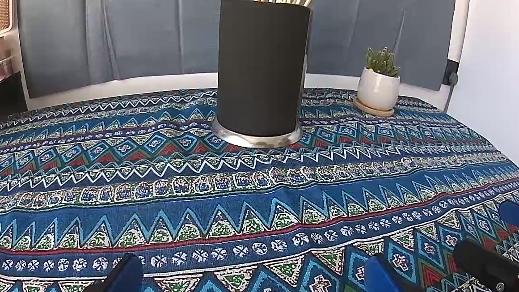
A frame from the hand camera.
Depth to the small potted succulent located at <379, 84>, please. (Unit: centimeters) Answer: 42.7 cm
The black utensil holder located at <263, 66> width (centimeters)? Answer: 9.7 cm
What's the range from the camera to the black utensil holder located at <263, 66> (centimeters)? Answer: 26.9 cm
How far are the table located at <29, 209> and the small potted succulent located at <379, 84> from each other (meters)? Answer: 0.528 m
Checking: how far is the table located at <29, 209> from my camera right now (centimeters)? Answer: 19.7 cm
